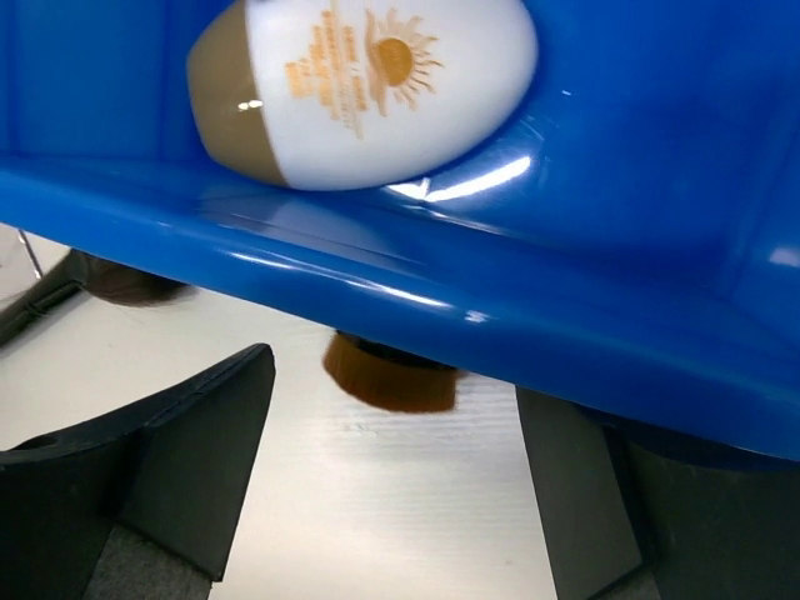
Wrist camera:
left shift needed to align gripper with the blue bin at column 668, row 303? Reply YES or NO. NO
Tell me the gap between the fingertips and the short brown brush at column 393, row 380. 1.6 cm
